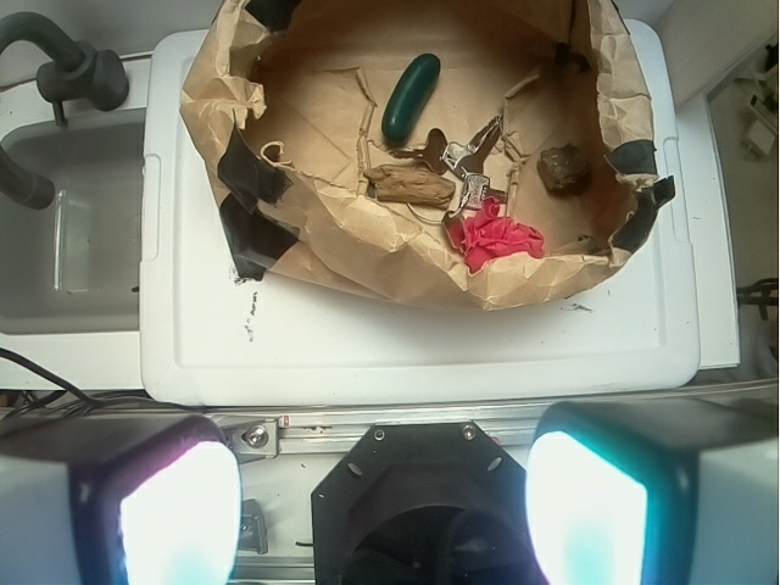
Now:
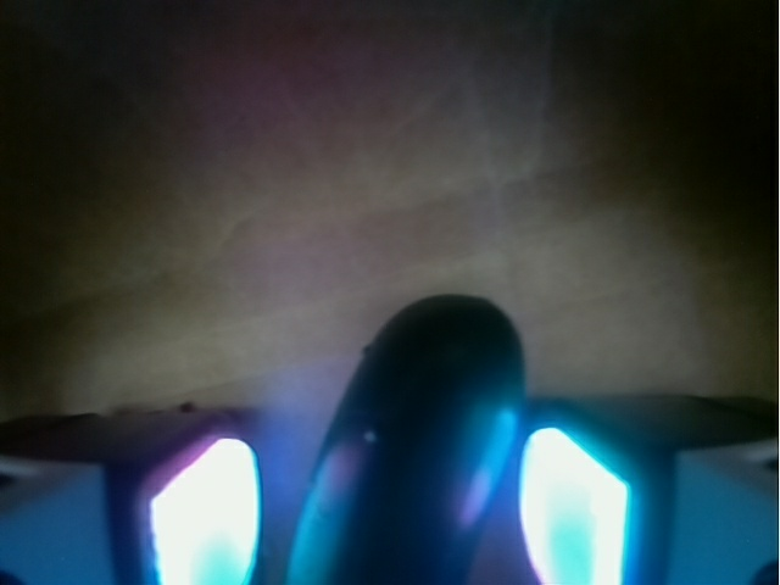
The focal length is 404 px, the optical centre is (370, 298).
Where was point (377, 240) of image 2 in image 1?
[409, 42]
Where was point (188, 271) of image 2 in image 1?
[369, 40]
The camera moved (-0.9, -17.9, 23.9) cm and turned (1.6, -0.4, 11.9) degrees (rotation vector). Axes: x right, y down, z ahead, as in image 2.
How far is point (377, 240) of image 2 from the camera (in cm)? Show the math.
Match in image 1: (409, 42)
Lens distortion: too large to triangulate
Depth ≈ 6.4 cm
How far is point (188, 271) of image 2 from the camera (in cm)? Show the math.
Match in image 1: (369, 40)
Lens distortion: too large to triangulate
Depth ≈ 6.3 cm
